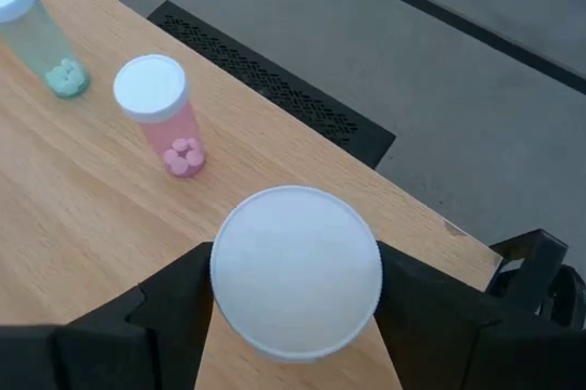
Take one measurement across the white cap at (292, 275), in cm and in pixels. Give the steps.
Physical span ≈ 4.3 cm
Opposite edges: (237, 331), (355, 213)
Apparent span = √((355 − 237)² + (331 − 213)²) = 167 px
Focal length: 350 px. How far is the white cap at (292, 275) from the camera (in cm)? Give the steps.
Distance from the camera = focal length × physical span / apparent span = 350 × 4.3 / 167 = 9.0 cm
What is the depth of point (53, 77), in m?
0.184
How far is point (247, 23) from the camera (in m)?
1.346
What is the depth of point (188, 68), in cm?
20.2
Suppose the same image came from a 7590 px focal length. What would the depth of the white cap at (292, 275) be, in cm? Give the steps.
Distance from the camera = focal length × physical span / apparent span = 7590 × 4.3 / 167 = 195.4 cm
